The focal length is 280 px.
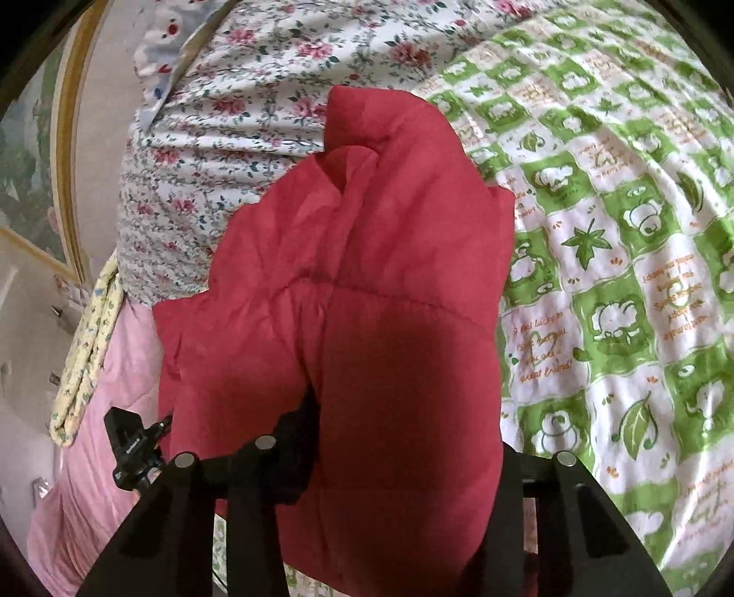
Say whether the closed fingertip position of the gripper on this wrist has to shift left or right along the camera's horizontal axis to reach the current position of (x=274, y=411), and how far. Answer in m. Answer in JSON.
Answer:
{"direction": "left", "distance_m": 0.044}

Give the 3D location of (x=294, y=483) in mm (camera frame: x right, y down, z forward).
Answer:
(-22, 47, 67)

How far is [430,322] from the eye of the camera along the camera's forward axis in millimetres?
91

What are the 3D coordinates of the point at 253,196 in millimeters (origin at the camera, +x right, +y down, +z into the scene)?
(-187, -186, 388)

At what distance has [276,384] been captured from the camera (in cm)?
11.8

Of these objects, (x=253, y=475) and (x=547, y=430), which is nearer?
(x=253, y=475)

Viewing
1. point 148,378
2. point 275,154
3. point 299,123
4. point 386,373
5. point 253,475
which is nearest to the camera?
point 253,475

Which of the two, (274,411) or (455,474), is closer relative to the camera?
(455,474)

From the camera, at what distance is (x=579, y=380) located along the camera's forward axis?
3.87 inches

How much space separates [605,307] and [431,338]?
0.089 meters

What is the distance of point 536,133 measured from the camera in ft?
0.477

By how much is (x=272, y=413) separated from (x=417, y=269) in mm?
86

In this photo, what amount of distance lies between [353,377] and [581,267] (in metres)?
0.120

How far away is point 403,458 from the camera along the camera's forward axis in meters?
0.073

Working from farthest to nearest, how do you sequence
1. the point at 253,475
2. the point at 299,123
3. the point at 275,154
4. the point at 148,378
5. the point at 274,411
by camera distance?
1. the point at 148,378
2. the point at 275,154
3. the point at 299,123
4. the point at 274,411
5. the point at 253,475

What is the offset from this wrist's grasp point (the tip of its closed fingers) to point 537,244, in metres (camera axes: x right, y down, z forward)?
(0.091, -0.076, 0.006)

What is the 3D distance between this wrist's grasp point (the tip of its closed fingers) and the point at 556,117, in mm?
221

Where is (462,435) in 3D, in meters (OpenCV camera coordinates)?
(0.025, 0.034, 0.071)

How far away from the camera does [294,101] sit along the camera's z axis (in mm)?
270

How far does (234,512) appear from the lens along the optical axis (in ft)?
0.161

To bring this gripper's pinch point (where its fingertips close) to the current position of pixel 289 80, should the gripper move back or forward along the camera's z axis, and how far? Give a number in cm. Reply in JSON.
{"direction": "forward", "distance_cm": 11.0}

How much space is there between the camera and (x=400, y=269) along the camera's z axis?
0.102 m

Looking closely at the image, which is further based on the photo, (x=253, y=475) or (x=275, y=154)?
(x=275, y=154)

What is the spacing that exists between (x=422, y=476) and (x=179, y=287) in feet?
2.425

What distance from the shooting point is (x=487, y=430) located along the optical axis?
73mm

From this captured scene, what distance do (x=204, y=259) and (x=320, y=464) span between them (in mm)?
575

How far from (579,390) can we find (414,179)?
0.389 ft
